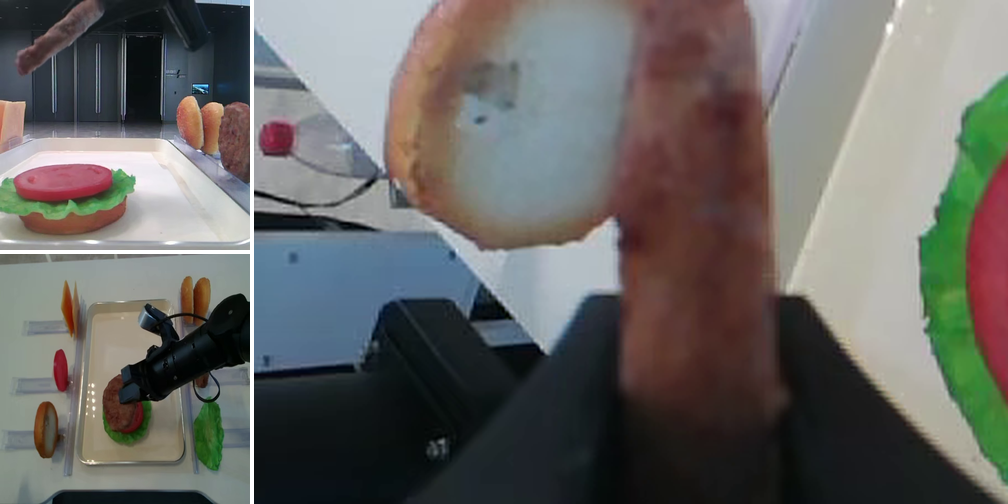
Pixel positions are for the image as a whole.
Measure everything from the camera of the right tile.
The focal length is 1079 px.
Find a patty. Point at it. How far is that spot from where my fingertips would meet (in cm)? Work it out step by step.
Where the fingertips would meet: at (692, 366), depth: about 12.2 cm
Patty: at (696, 200), depth: about 9.3 cm
Forward = object depth - fingertip depth = 9.3 - 12.2 = -2.9 cm
Right of the fingertips: about 0.0 cm
Down from the fingertips: about -2.0 cm
Total distance = sqrt(forward^2 + right^2 + down^2) = sqrt((-2.9)^2 + 0.0^2 + (-2.0)^2) = 3.5 cm
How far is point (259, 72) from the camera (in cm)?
122.6
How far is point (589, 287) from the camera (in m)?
0.397
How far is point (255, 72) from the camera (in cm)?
122.5
